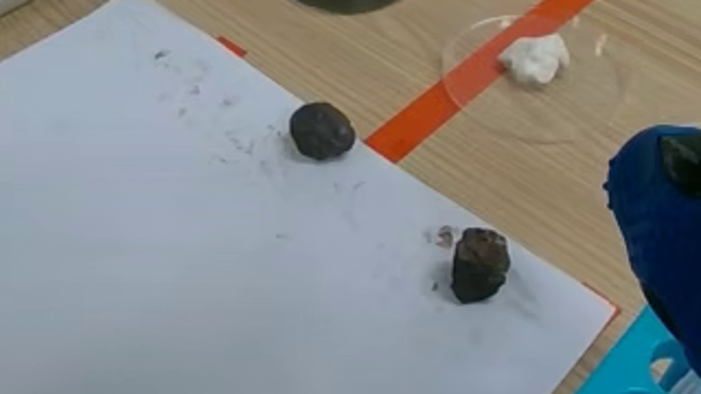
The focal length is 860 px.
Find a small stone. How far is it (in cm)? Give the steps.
Location: (483, 252)
Endpoints: (480, 228), (480, 300)
Span in the image = 300 − 228 = 72 px
Actual span ≈ 2.8 cm
Depth = focal length × actual span ÷ span in the image = 860 × 2.8 ÷ 72 = 33.4 cm
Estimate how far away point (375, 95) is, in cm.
42.0
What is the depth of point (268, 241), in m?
0.357
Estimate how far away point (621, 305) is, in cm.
34.3
